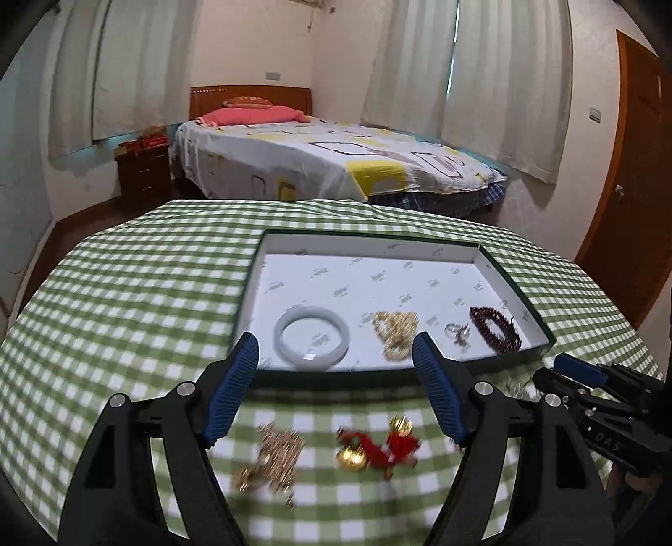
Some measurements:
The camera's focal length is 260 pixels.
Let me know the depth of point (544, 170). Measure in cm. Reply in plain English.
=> The distance between the lens and point (544, 170) is 112 centimetres.
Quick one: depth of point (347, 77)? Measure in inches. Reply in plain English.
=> The distance from the camera to point (347, 77) is 80 inches.
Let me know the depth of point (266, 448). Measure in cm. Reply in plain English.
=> The range from the camera to point (266, 448) is 14 centimetres.
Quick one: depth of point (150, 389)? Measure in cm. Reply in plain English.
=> The range from the camera to point (150, 389) is 16 centimetres.
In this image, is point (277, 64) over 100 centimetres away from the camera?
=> yep
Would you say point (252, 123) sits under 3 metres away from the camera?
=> yep
